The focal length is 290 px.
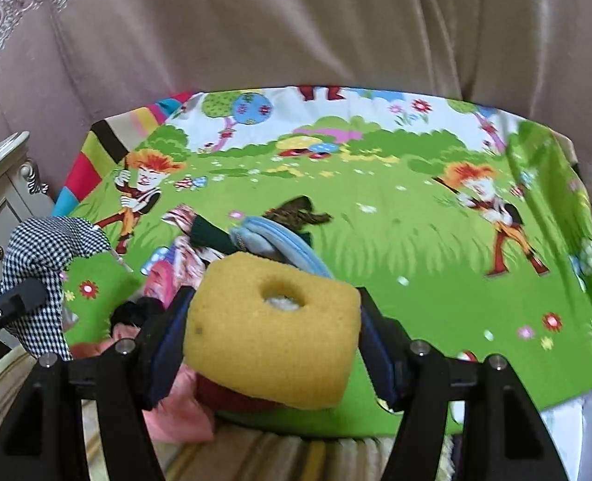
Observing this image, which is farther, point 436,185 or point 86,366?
point 436,185

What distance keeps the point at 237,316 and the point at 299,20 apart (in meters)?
0.568

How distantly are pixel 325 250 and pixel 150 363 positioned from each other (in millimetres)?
292

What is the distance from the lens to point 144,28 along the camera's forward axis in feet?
1.463

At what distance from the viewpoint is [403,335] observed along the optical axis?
3.49 inches

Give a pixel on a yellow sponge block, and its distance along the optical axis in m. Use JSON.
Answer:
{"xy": [270, 335], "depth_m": 0.093}

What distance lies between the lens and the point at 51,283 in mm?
130

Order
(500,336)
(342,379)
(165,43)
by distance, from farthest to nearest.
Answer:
(165,43) → (500,336) → (342,379)

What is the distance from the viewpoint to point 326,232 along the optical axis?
36.7 centimetres

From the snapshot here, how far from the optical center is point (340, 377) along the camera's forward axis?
0.092 meters

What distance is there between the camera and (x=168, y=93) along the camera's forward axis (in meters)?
0.614

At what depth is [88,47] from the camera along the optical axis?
39.9cm

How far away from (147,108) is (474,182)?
2.255 ft

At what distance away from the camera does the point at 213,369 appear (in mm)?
90

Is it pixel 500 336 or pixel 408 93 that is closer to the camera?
pixel 500 336

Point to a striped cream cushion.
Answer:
(270, 474)

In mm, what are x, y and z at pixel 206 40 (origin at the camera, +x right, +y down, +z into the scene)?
(-188, -432, 487)

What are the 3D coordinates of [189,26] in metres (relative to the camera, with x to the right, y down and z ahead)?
(-0.221, -0.456, 0.454)

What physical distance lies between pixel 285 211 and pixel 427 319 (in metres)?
0.217
